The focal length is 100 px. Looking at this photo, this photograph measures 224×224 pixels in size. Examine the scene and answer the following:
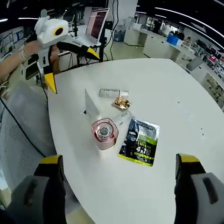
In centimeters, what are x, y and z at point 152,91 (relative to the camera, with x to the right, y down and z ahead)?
(20.3, -10.6, 46.1)

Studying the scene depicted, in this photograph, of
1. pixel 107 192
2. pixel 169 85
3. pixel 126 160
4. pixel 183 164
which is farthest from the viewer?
pixel 169 85

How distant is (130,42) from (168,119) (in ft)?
11.676

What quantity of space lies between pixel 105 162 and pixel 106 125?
0.167 m

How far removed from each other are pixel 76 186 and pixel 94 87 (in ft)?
1.321

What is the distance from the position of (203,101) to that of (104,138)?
2.502ft

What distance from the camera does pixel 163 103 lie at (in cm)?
41.8

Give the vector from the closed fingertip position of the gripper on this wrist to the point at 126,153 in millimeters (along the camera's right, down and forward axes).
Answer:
(20, 73, 154)

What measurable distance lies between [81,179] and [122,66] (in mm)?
622

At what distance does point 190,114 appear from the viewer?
0.394 meters

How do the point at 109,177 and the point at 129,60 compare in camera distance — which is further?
the point at 129,60

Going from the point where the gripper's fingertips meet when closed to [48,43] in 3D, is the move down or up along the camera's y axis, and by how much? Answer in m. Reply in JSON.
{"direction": "up", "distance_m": 0.216}

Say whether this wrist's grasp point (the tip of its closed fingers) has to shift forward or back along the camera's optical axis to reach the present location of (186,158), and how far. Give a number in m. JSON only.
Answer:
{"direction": "back", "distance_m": 0.052}

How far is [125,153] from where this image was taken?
11.05 inches

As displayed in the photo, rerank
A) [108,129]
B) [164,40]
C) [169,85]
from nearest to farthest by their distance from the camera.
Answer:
[108,129]
[169,85]
[164,40]

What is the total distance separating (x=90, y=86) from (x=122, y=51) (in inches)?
104.92

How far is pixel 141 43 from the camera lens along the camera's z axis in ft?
9.544

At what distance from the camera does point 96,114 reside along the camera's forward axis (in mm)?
152

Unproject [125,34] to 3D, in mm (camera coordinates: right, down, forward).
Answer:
(417, -2815, 2741)

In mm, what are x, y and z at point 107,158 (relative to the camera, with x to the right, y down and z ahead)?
(-14, 140, 270)

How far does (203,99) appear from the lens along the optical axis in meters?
0.498

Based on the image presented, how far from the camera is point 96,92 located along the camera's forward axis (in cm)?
42.4

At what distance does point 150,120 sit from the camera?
0.359 m

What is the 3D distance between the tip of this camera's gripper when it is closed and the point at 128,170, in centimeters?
17.3

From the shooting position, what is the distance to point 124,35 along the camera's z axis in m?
2.854

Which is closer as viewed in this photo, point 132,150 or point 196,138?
point 132,150

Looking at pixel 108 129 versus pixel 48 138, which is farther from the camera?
pixel 48 138
